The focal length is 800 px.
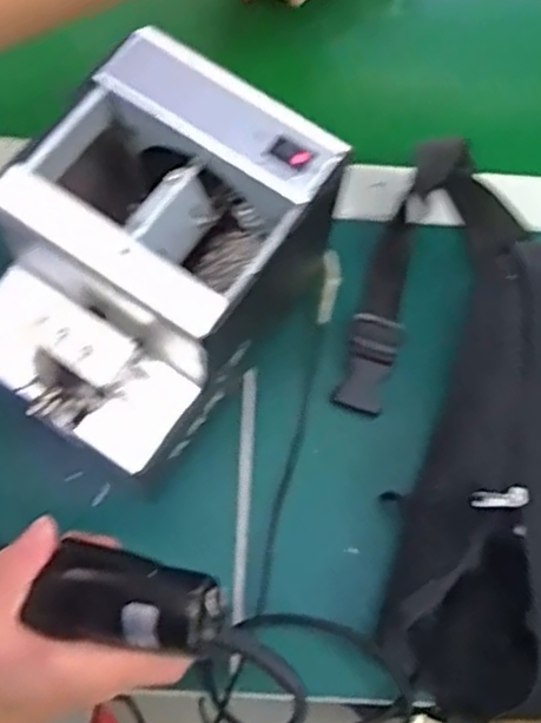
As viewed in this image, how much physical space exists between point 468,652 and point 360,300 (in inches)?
8.46

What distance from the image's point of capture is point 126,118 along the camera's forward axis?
41.6 centimetres

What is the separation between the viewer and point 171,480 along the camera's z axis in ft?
1.569

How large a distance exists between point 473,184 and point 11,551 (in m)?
0.376

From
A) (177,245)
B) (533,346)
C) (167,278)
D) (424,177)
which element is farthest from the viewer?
(424,177)

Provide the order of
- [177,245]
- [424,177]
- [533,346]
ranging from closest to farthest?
[177,245] < [533,346] < [424,177]

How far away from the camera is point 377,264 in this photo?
0.513 metres

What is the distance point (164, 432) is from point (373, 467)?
0.142 m

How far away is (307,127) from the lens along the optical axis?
0.385m

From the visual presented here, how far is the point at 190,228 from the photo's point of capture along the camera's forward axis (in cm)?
40.8

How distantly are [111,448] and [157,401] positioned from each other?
0.033 m

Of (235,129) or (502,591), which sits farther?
(502,591)

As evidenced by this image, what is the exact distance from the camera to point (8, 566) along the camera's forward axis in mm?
373

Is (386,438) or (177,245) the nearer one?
(177,245)

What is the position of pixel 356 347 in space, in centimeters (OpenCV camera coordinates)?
(5.4, -0.9, 50.3)

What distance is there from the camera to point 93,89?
394 mm

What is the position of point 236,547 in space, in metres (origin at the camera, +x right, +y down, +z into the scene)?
(-0.020, 0.108, 0.465)

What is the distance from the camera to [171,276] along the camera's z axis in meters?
0.358

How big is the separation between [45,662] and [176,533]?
11.4cm

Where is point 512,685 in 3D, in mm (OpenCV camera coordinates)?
(122, 164, 408)

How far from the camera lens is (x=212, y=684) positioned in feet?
1.431

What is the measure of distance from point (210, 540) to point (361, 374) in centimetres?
13.6

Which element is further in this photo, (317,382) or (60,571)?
(317,382)
